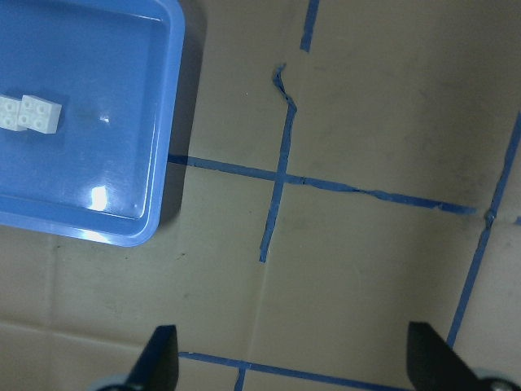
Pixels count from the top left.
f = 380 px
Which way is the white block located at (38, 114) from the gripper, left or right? Left
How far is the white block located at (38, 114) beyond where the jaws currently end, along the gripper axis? ~247 millimeters
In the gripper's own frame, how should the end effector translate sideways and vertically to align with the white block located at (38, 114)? 246 millimeters to the left; 116 millimeters up
